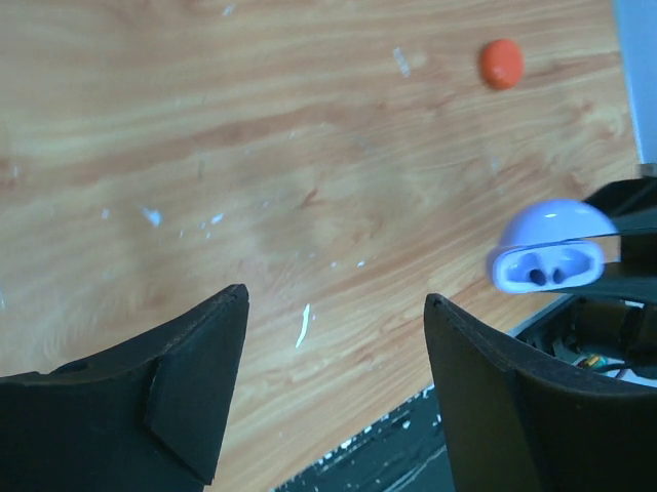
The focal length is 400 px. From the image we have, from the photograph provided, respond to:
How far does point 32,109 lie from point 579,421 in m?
0.300

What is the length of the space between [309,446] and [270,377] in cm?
6.9

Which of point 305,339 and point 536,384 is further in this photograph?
point 305,339

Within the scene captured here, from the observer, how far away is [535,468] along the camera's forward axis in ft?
0.214

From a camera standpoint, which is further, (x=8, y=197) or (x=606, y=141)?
(x=606, y=141)

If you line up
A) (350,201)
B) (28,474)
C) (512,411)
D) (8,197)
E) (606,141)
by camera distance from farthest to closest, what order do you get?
(606,141) > (350,201) > (8,197) > (512,411) > (28,474)

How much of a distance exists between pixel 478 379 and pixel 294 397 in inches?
9.89

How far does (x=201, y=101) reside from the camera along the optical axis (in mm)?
281

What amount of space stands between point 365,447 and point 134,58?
13.75 inches

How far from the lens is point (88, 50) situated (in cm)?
24.8

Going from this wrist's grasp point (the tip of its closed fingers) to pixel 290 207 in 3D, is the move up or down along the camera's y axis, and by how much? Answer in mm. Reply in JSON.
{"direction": "up", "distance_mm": 51}

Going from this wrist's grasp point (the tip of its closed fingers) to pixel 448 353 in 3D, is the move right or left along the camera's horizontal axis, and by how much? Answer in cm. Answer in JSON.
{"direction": "right", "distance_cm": 3.3}

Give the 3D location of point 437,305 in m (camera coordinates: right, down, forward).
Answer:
(0.033, 0.018, 0.128)

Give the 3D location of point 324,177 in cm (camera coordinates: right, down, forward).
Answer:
(-0.8, -5.8, 32.7)

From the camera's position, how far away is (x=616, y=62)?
1.743 ft

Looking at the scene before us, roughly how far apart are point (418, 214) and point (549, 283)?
205 mm

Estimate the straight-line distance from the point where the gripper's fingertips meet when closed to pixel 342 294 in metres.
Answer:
0.188

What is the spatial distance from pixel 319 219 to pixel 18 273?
0.658 ft

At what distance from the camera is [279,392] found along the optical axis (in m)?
0.311

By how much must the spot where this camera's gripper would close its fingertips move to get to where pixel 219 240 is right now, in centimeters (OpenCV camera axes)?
(-8.2, -2.5, 13.9)

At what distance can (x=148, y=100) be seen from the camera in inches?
10.43

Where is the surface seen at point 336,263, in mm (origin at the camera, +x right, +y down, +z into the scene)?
(1, 12, 333)

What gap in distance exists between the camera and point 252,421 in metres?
0.301

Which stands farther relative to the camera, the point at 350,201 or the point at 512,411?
the point at 350,201

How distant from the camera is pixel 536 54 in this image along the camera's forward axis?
45.3cm

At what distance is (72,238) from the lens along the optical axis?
9.67 inches

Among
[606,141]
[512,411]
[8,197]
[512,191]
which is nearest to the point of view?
[512,411]
